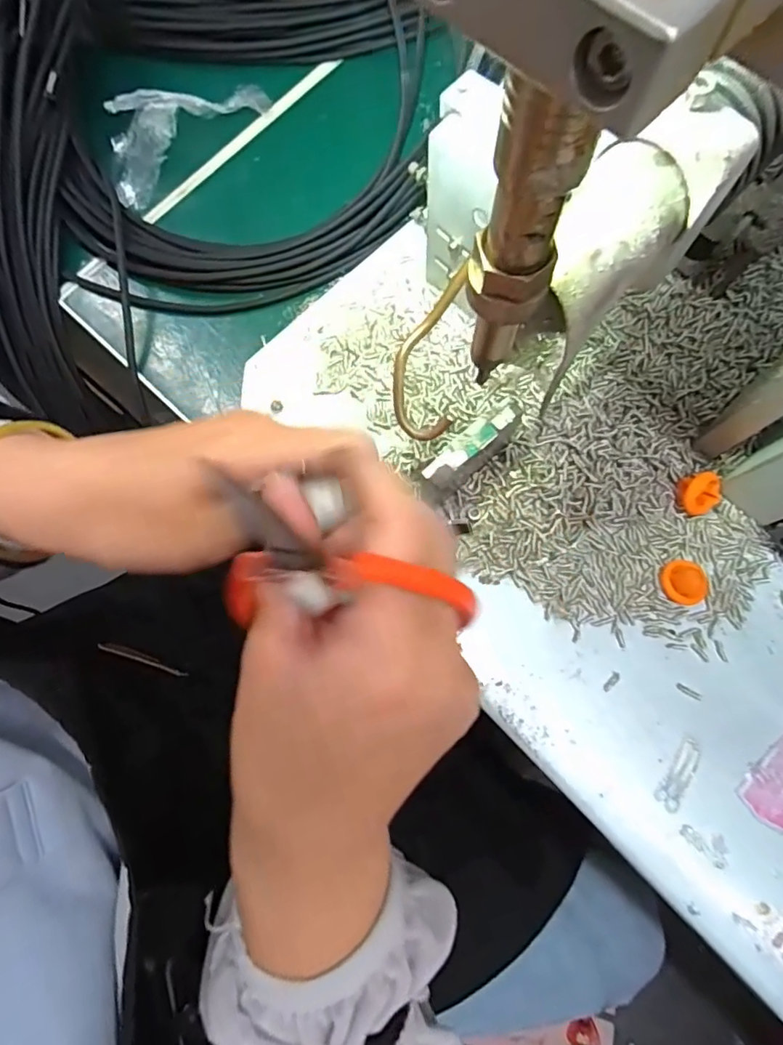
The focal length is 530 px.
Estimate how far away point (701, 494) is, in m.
0.241
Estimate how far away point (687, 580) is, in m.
0.235
